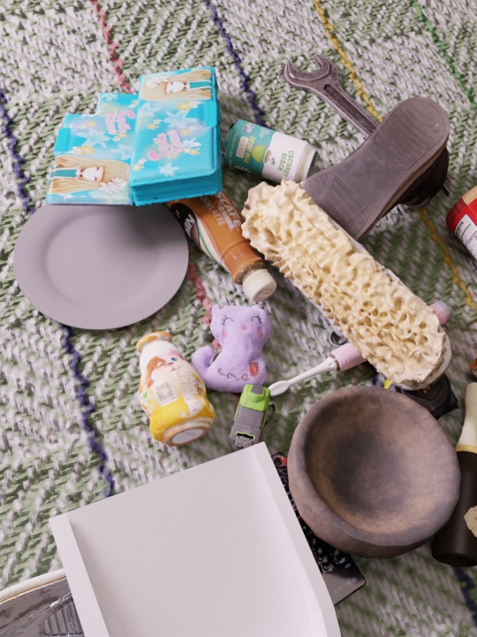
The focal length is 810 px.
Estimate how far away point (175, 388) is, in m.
0.753
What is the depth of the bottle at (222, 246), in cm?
87.5
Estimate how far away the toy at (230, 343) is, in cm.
83.0
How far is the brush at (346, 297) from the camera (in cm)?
82.5
